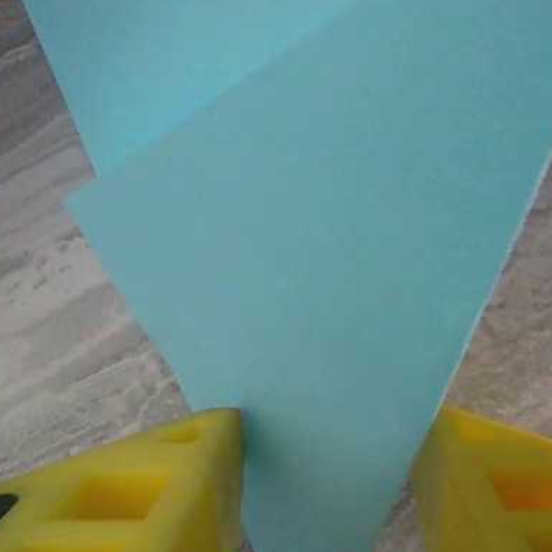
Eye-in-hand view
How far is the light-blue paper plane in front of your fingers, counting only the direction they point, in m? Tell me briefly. 0.017 metres or so.
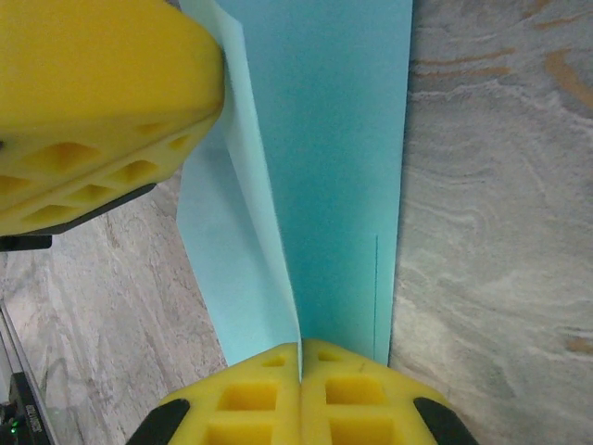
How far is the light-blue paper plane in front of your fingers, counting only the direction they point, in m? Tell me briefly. 0.021 metres or so.
